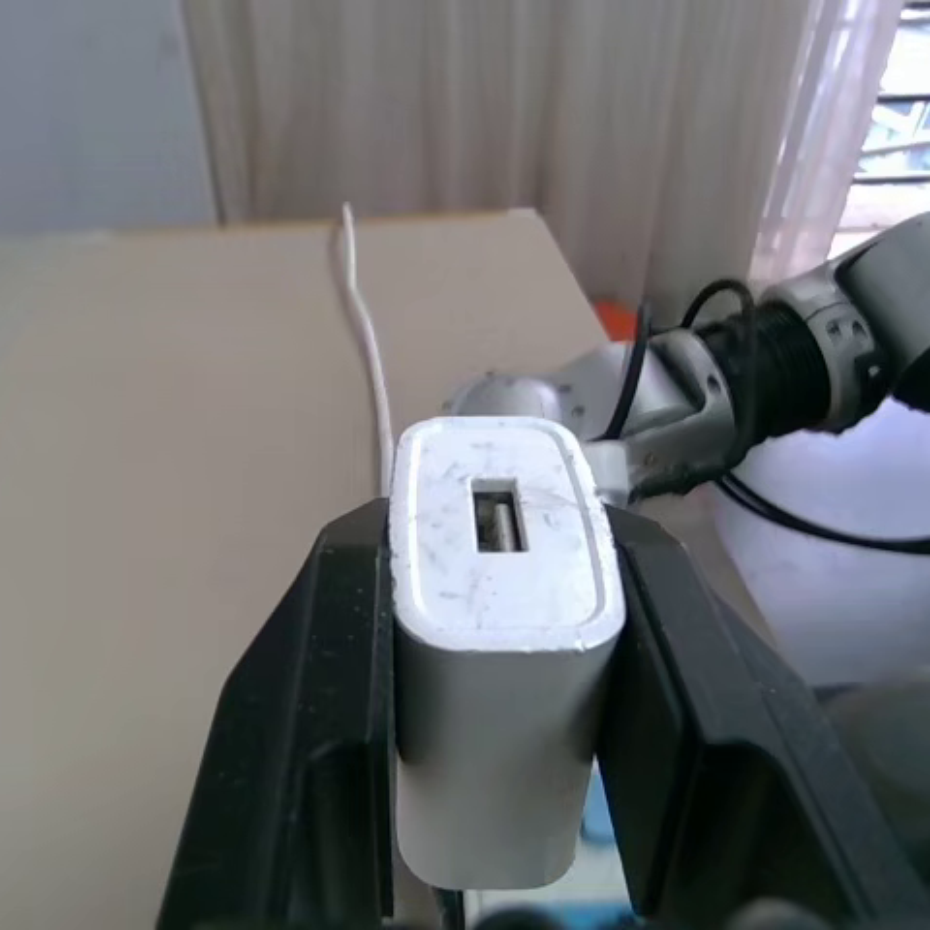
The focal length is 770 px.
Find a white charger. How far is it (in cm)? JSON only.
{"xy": [496, 638], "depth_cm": 6.9}
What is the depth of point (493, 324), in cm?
50.1
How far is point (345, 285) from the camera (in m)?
0.553
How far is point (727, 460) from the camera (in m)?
0.304
